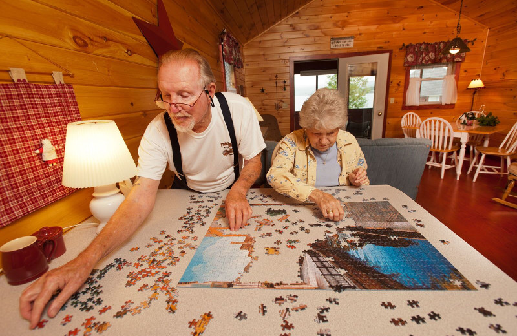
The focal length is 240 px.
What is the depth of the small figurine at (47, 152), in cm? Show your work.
Edge pixels: (41, 143), (57, 161)
Actual size ≈ 10.5 cm
Apparent size = √((57 − 41)² + (161 − 143)²) = 24 px
Distance from the camera = focal length × actual size ÷ apparent size = 240 × 10.5 ÷ 24 = 105.0 cm
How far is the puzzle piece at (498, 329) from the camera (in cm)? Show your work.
Edge pixels: (490, 323), (505, 333)
Actual size ≈ 4.2 cm
Apparent size = √((505 − 490)² + (333 − 323)²) = 18 px
Distance from the camera = focal length × actual size ÷ apparent size = 240 × 4.2 ÷ 18 = 56.0 cm
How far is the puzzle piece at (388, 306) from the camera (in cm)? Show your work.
Edge pixels: (380, 304), (395, 306)
Actual size ≈ 4.1 cm
Apparent size = √((395 − 380)² + (306 − 304)²) = 15 px
Distance from the camera = focal length × actual size ÷ apparent size = 240 × 4.1 ÷ 15 = 65.6 cm
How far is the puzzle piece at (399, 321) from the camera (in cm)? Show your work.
Edge pixels: (389, 322), (407, 322)
Actual size ≈ 4.4 cm
Apparent size = 407 − 389 = 18 px
Distance from the camera = focal length × actual size ÷ apparent size = 240 × 4.4 ÷ 18 = 58.7 cm
